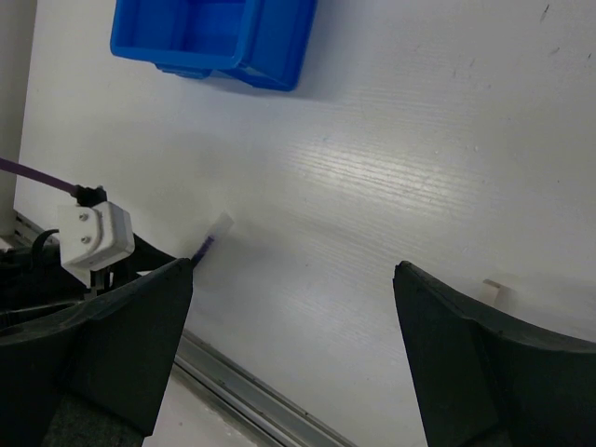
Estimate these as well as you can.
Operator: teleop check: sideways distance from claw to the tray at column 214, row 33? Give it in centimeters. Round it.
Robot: left 10
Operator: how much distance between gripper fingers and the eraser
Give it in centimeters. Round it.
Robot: 18
